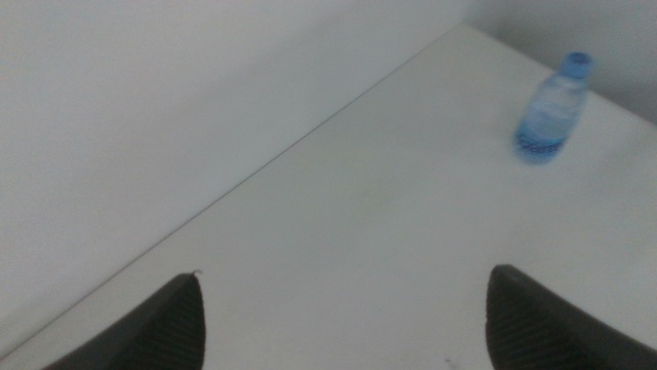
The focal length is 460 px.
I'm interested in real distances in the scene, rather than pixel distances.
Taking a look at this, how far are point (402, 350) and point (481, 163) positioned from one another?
28.3cm

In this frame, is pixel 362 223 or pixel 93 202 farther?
pixel 362 223

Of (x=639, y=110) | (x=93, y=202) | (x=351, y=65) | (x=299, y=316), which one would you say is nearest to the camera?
(x=93, y=202)

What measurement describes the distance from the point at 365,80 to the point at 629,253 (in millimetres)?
432

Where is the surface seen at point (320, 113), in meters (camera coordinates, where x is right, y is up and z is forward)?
(-0.012, 0.109, 0.710)

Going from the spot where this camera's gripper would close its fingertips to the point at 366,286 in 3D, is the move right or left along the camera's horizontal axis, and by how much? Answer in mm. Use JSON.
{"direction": "right", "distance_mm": 43}

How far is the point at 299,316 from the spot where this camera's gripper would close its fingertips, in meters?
0.46

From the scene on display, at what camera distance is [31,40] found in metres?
0.35

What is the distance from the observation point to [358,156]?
27.08 inches

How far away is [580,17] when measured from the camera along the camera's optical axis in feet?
2.69

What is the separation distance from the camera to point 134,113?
467 millimetres

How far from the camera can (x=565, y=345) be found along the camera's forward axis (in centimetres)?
8.3

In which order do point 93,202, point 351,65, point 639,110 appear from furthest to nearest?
point 639,110 → point 351,65 → point 93,202

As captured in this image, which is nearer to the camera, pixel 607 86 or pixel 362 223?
pixel 362 223

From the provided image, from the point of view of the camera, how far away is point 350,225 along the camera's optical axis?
24.57 inches

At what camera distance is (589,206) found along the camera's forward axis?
604 millimetres

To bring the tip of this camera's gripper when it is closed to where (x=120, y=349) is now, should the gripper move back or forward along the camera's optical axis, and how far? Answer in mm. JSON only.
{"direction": "back", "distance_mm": 38}

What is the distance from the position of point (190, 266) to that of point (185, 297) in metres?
0.53

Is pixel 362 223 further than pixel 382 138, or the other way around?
pixel 382 138

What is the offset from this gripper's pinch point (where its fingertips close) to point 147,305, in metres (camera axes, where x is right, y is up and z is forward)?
(-0.042, 0.006, -0.021)

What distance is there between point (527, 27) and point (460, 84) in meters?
0.30

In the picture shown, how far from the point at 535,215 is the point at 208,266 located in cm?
42.7

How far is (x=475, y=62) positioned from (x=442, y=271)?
0.38 metres

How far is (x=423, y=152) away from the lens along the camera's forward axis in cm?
67.6

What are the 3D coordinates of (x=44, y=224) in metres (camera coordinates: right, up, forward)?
(-0.288, -0.040, 0.474)

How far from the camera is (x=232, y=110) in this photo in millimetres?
568

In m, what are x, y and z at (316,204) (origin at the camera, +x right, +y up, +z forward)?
(-0.017, -0.027, 0.650)
